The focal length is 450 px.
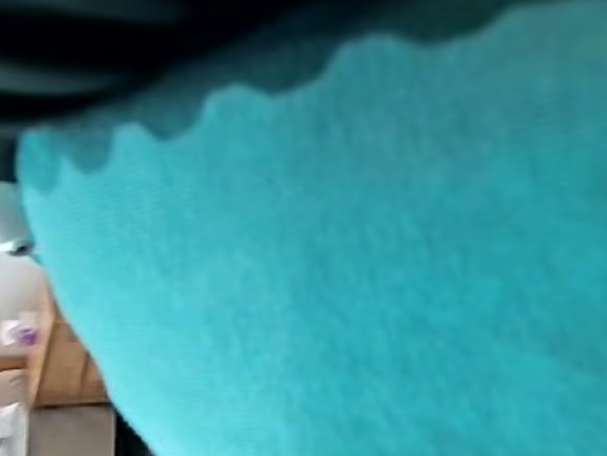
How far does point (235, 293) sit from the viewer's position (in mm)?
54

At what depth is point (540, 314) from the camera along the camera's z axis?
0.156ft

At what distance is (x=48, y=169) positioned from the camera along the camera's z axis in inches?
2.70

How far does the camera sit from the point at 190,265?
0.062m

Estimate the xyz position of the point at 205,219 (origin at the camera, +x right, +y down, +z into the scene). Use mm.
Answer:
(-14, -1, 65)

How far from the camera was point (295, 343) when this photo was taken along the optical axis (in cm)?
5.2

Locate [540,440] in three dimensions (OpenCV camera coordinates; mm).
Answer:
(26, 23, 49)

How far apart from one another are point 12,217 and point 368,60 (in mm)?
101

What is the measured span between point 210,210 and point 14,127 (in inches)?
1.16

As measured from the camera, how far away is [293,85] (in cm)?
5.5

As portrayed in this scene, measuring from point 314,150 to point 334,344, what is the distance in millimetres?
22

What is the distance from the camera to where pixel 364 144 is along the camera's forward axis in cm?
5.1

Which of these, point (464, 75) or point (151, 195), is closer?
point (464, 75)

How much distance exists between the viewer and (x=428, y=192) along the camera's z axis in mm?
50

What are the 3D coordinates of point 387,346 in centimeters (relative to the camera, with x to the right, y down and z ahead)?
(1.0, 1.3, 5.1)

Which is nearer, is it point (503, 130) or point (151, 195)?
point (503, 130)

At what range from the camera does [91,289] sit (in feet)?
0.237

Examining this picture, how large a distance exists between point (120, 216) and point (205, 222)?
0.016m

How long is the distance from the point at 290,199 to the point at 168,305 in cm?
2.3

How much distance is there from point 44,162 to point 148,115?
0.82 inches
